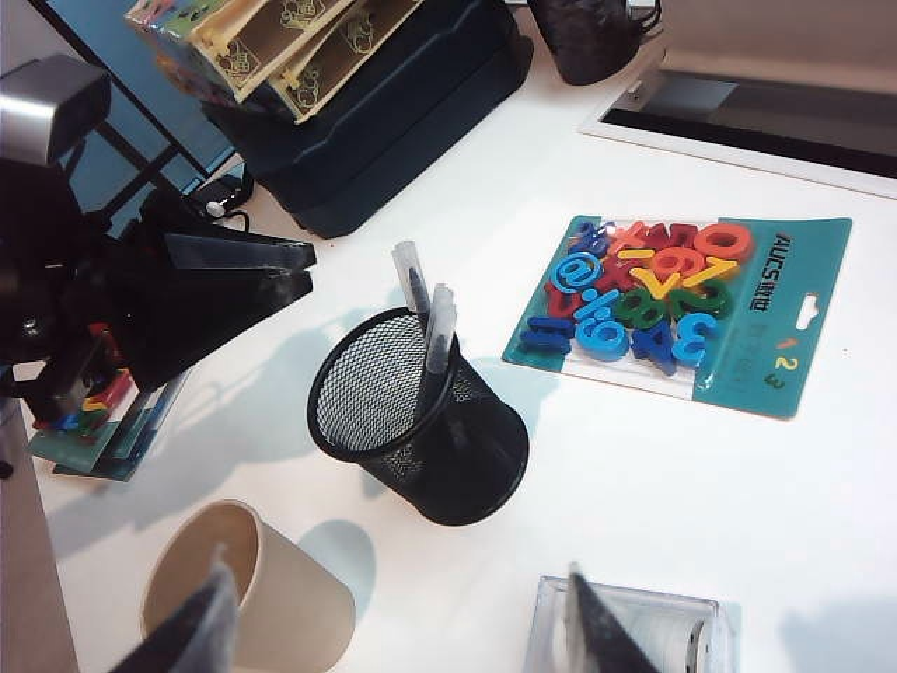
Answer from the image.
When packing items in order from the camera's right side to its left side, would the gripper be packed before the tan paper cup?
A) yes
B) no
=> A
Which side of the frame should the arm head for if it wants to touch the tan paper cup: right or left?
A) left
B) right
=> A
